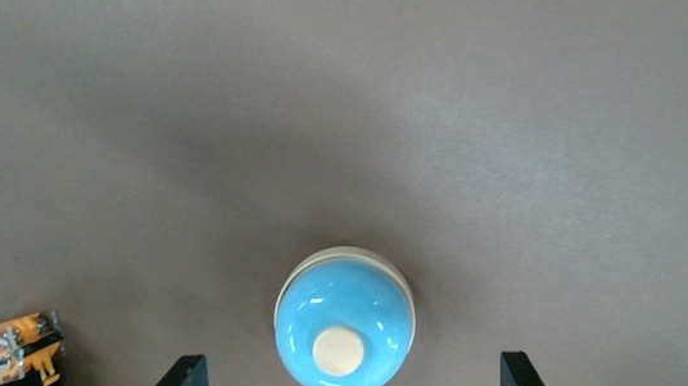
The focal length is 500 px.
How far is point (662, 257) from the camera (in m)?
0.229
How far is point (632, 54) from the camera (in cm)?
22.2
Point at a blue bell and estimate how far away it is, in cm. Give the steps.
Position in the image: (345, 319)
Endpoints: (274, 322), (415, 322)
Size in the image = 415 − 274 = 141 px
Real size ≈ 5.9 cm
Depth = focal length × real size / size in the image = 500 × 5.9 / 141 = 20.9 cm
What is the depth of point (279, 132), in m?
0.226
